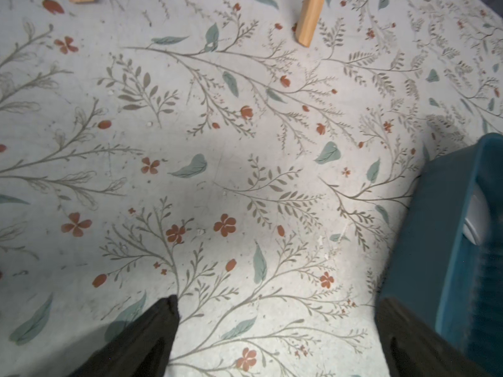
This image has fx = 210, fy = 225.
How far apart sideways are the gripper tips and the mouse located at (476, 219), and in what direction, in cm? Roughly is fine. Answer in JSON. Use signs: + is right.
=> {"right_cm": 24}
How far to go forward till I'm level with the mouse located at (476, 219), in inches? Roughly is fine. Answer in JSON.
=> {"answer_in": 6}
